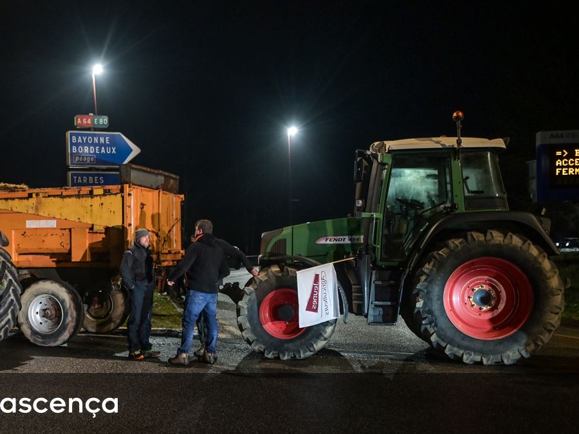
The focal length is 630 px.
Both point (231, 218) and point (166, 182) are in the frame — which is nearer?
point (166, 182)

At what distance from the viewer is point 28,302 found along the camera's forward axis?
932 centimetres

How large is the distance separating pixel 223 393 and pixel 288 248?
9.53 feet

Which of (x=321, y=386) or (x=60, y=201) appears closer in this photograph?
(x=321, y=386)

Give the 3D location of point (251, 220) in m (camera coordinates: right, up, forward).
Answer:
(-2.86, -0.24, 47.09)

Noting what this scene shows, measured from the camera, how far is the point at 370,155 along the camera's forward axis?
8.31m

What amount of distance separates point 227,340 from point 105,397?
3.66 m

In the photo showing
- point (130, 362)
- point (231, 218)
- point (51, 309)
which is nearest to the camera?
point (130, 362)

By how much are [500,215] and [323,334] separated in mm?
2650

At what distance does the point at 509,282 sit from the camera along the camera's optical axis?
7.98m

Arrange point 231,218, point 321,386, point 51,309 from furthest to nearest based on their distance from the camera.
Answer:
point 231,218
point 51,309
point 321,386

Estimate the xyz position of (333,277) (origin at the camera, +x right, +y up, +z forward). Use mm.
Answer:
(556, -765, 8019)

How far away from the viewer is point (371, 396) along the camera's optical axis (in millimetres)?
6146

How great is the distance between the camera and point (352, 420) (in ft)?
17.7

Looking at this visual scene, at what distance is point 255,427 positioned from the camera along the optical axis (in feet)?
17.1

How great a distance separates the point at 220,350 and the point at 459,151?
414 centimetres

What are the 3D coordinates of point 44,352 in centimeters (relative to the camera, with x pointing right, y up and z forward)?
(-336, -185, 854)

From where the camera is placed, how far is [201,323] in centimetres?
836

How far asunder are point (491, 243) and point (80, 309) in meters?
5.79

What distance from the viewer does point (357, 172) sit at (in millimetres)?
7926

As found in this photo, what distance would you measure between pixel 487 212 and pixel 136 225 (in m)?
5.34

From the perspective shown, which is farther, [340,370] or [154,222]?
[154,222]

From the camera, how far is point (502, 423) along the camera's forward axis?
5322mm
